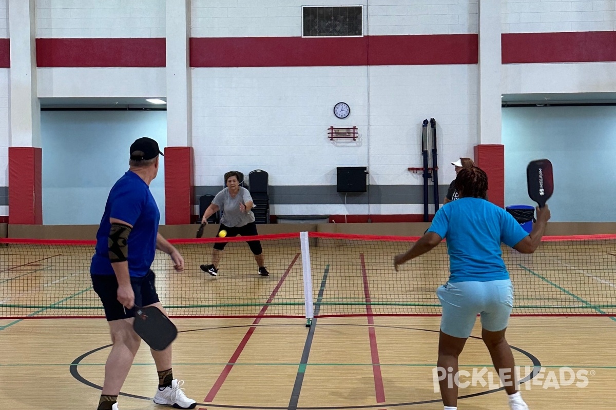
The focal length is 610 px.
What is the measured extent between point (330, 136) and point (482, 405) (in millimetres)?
13791

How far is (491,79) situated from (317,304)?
11.2 meters

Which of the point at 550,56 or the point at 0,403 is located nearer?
the point at 0,403

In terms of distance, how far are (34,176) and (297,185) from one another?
762 cm

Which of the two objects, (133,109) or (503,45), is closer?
(503,45)

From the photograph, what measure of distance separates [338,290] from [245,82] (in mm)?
9689

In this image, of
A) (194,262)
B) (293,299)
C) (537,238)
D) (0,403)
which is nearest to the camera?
(537,238)

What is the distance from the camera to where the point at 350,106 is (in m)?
18.0

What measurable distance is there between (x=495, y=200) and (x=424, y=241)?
14.1 m

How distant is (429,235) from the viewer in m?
3.98

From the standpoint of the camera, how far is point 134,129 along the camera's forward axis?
2170cm

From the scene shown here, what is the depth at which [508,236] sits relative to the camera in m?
4.04

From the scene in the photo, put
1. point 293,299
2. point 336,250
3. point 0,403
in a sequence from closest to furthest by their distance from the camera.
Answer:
point 0,403, point 293,299, point 336,250

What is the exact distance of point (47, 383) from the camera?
5.34m

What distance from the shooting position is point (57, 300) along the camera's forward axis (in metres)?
9.48

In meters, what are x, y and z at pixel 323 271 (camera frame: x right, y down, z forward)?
(0.32, 1.36, 12.47)

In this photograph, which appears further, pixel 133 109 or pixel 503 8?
pixel 133 109

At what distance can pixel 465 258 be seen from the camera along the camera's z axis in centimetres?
396

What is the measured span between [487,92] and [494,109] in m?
0.52

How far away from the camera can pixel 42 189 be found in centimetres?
2097

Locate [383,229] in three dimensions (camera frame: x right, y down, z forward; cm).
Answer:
(215, 71, 1759)

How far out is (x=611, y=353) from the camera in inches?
240

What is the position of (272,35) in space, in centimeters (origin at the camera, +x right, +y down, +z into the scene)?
(-104, -496, 1797)
